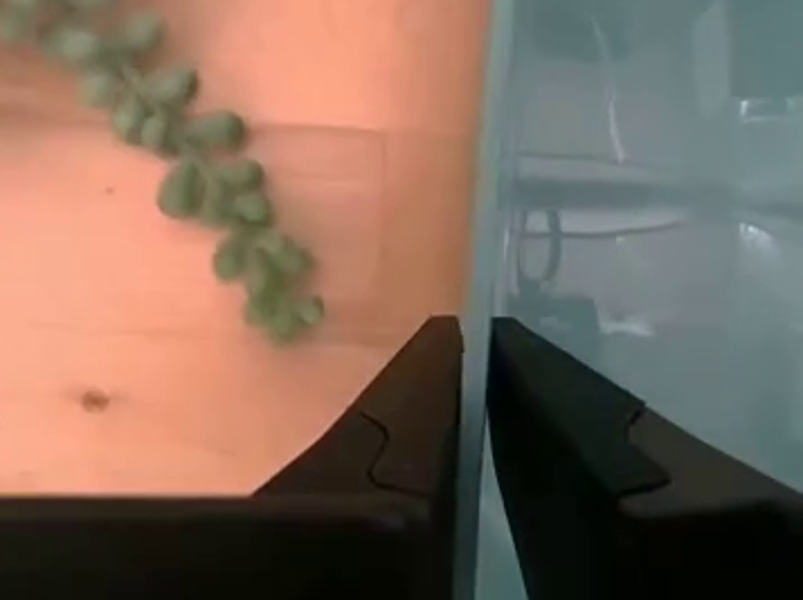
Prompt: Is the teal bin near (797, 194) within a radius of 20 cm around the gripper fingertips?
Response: Yes

